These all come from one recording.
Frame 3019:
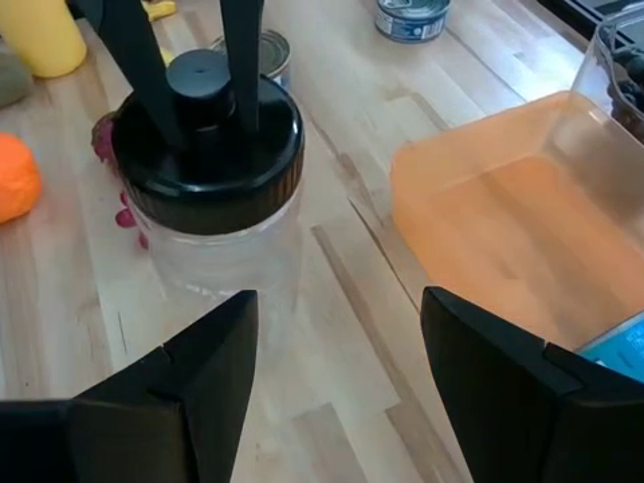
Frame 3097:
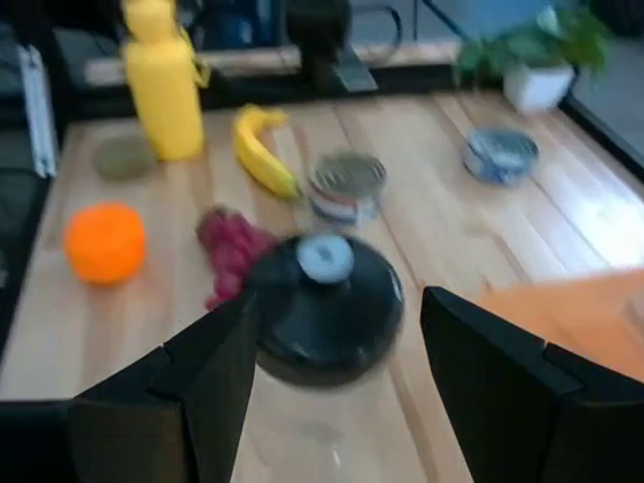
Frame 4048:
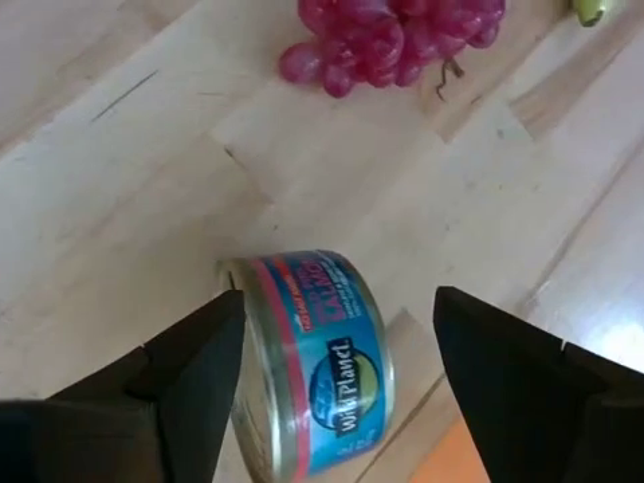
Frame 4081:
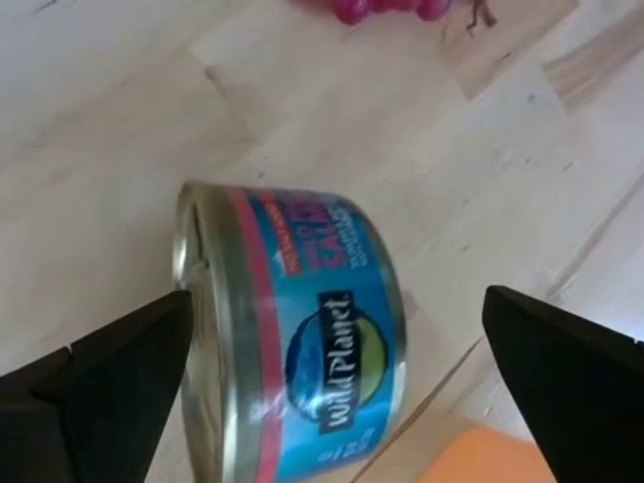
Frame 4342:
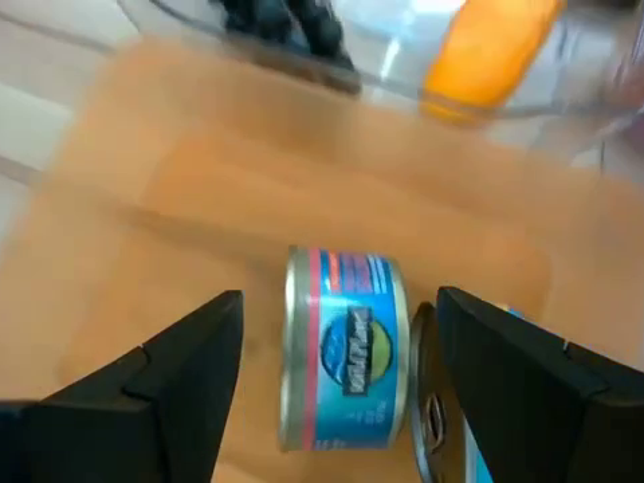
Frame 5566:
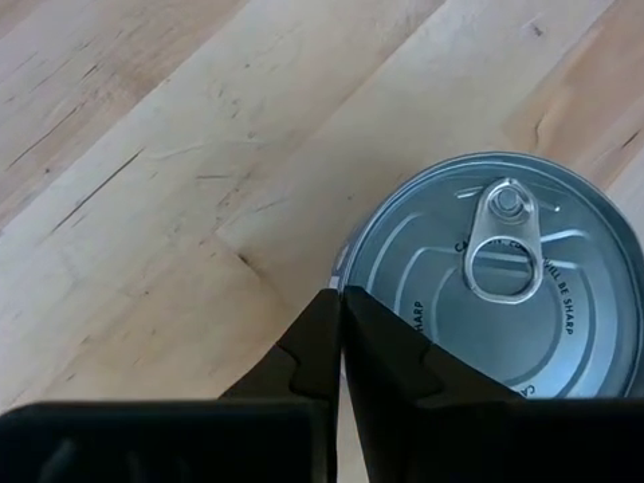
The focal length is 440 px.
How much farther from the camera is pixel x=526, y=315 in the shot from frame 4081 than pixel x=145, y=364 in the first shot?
1.1 in.

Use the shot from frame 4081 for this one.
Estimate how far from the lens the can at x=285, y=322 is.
3.5 in.

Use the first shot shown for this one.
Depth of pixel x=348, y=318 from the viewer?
13.0 in.

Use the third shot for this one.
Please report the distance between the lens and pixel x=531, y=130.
10.3 in.

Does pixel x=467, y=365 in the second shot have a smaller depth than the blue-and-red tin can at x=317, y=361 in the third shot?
Yes.

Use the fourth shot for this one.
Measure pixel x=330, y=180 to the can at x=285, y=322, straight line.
3.9 in.

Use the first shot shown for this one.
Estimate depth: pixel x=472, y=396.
3.4 in.

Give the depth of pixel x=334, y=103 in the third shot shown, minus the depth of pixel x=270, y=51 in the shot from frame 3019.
-8.3 in.

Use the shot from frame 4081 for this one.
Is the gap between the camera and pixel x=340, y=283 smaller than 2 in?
No.

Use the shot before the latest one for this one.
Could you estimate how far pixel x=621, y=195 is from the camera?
9.7 in.

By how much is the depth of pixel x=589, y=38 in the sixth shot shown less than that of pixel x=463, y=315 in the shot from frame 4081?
1.8 in.

